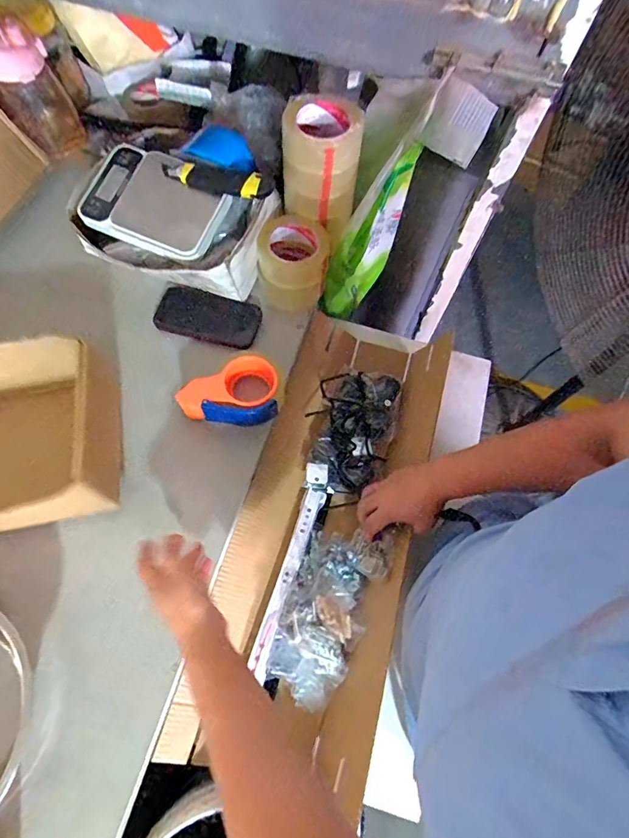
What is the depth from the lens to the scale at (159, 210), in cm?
64.3
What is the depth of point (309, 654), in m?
0.564
